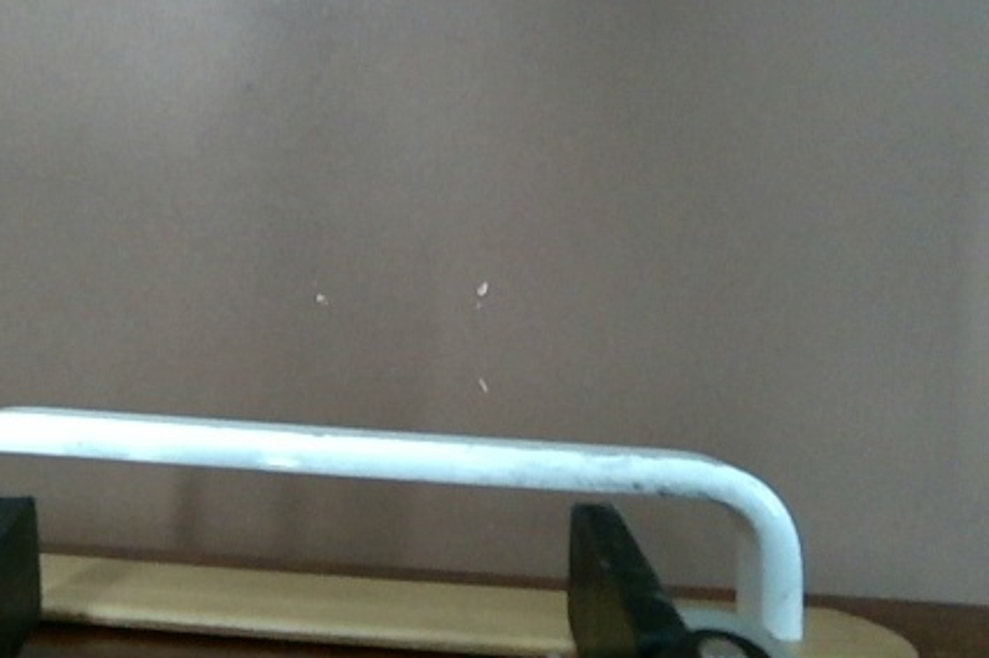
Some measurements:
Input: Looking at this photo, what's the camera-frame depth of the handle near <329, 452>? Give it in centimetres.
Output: 16.3 centimetres
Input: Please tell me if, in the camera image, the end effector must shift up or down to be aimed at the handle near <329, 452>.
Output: up
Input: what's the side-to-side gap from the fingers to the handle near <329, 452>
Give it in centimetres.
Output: right 0.5 centimetres
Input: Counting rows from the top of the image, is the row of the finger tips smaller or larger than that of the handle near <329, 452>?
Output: larger
